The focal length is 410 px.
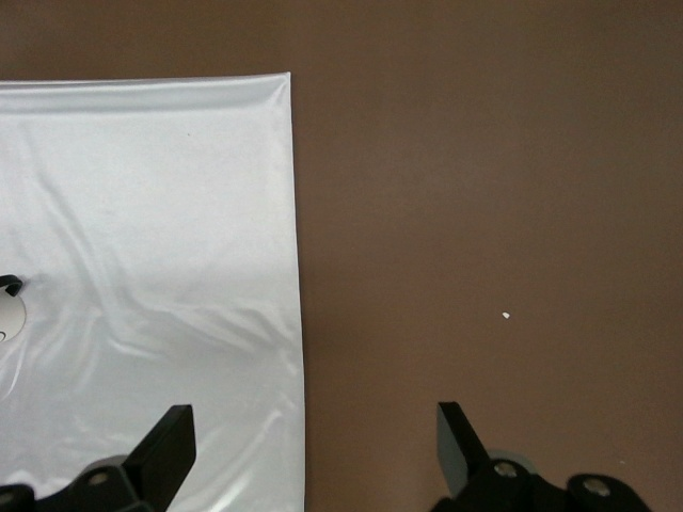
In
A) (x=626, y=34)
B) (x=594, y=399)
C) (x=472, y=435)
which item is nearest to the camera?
(x=472, y=435)

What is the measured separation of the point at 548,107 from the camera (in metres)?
0.575

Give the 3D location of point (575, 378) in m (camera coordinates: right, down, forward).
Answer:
(0.347, 0.181, 0.614)

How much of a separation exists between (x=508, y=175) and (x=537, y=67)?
15.3 cm

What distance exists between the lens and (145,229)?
0.602 meters

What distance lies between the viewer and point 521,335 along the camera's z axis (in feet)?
1.997

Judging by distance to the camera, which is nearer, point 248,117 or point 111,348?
point 248,117

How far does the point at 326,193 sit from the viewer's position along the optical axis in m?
0.593

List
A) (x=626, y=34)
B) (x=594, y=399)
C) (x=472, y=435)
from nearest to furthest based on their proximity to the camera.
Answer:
(x=472, y=435) < (x=626, y=34) < (x=594, y=399)

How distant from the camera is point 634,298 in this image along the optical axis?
1.967 ft

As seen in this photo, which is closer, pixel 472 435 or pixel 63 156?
pixel 472 435

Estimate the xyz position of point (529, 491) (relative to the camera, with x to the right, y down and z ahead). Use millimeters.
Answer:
(44, 56, 98)

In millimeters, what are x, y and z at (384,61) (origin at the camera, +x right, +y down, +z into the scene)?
(56, -274, 574)

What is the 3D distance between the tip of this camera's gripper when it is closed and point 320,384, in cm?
47.7

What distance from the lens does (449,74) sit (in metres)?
0.574

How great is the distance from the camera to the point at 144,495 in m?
0.114

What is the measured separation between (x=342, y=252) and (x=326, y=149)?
14.8 cm

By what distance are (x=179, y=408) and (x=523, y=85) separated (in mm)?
604

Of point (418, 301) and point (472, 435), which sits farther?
point (418, 301)

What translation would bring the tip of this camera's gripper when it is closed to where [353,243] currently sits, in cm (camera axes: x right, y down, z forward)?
(2.5, -8.0, 43.6)

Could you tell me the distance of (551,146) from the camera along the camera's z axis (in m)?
0.581

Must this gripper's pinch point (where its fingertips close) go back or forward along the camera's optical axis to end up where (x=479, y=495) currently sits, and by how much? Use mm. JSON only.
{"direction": "back", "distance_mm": 70}

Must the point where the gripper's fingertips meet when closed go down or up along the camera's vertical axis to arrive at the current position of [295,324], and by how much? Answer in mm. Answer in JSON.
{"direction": "down", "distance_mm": 40}

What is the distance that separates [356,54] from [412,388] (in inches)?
19.30

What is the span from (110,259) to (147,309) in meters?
0.092

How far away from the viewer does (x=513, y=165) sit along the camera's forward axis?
23.01 inches

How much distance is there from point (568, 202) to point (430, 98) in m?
0.246
